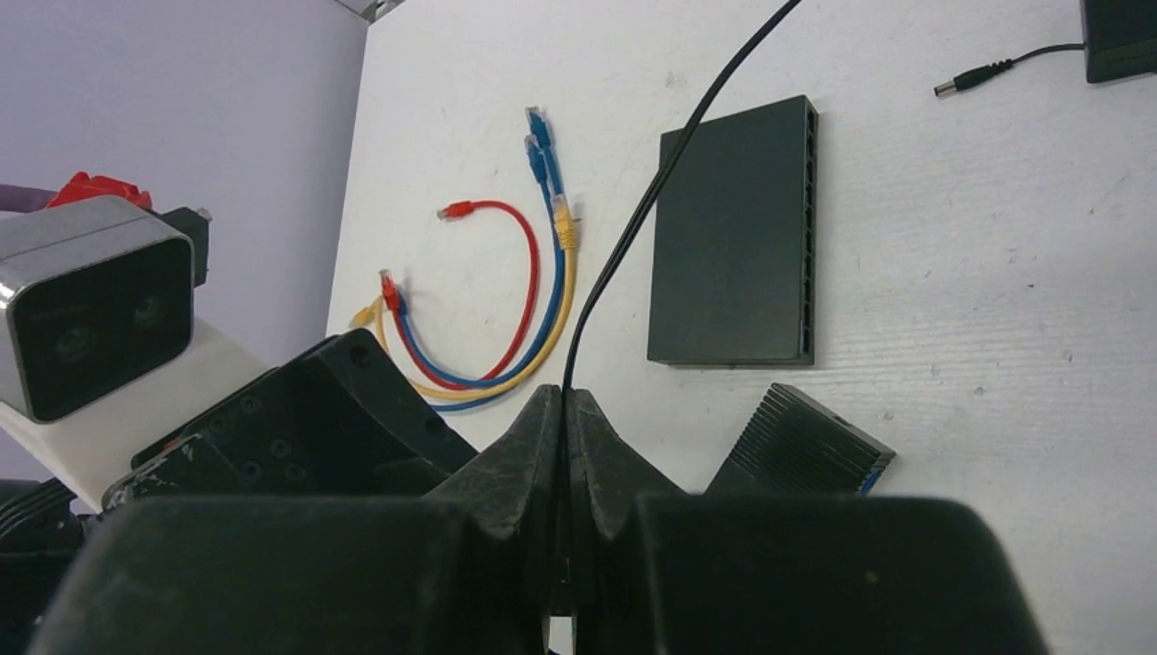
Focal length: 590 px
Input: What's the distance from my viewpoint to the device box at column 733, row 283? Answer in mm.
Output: 356 mm
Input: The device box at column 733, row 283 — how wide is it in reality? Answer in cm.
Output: 10.1 cm
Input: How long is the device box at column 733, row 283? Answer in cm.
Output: 15.8 cm
